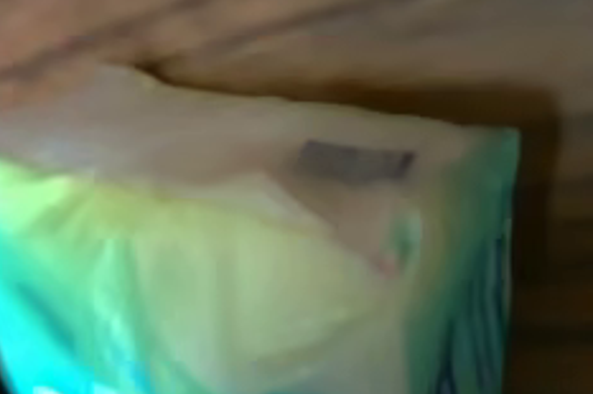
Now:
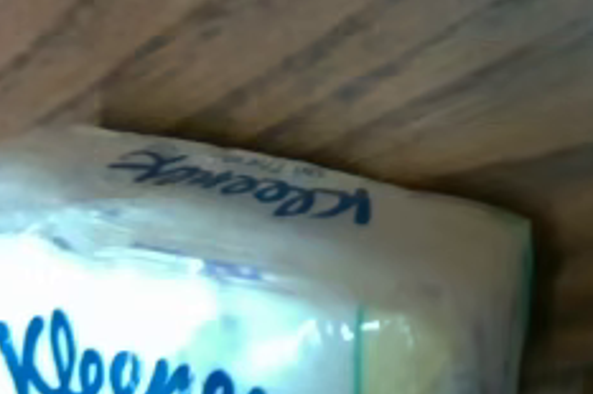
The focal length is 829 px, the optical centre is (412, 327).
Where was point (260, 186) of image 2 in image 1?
moved
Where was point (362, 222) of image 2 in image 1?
moved
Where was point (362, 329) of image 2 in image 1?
moved
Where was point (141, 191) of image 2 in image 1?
moved
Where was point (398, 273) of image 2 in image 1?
moved
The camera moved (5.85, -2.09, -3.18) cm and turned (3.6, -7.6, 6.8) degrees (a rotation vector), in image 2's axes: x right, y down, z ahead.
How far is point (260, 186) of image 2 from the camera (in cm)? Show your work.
Match in image 1: it moved, so can't triangulate
Depth: about 7.7 cm
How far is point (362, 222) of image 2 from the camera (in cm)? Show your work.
Match in image 1: it moved, so can't triangulate
Depth: about 7.2 cm
